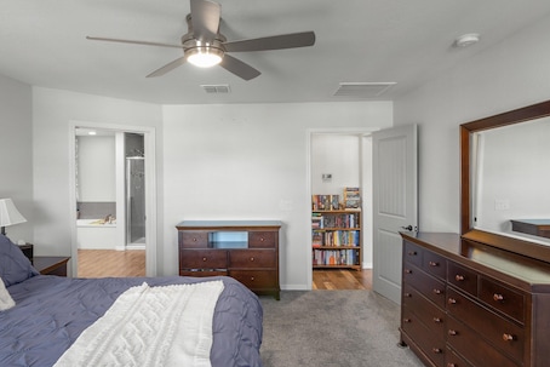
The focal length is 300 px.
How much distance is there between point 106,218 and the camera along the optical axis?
6.08 meters

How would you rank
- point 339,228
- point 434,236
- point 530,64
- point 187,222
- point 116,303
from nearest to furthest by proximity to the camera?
point 116,303 < point 530,64 < point 434,236 < point 187,222 < point 339,228

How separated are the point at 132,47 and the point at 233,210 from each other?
7.78 feet

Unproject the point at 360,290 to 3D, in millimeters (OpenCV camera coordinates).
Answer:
(1088, 1415, 4110)

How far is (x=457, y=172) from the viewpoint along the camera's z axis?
299cm

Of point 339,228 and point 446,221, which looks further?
point 339,228

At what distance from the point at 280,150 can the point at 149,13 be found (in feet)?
8.27

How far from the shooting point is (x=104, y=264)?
4875 mm

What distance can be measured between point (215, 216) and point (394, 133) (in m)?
2.47

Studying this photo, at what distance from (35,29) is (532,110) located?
335 centimetres

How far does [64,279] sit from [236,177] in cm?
238

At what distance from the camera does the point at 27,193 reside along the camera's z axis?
302 cm

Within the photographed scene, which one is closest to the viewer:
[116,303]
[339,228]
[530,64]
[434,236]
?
[116,303]

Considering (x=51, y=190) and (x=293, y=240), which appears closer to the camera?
(x=51, y=190)

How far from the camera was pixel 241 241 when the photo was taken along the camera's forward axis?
3867 mm

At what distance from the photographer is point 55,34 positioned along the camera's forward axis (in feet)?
6.66

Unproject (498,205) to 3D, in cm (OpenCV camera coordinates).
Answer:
(162, 17, 243)

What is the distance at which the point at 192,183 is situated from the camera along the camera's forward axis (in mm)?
4054

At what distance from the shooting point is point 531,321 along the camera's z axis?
1539mm

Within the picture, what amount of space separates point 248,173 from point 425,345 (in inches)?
104

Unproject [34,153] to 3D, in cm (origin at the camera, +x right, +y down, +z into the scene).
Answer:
(-271, -34, 312)

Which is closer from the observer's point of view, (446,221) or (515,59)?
(515,59)

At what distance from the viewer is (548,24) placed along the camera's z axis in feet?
7.03
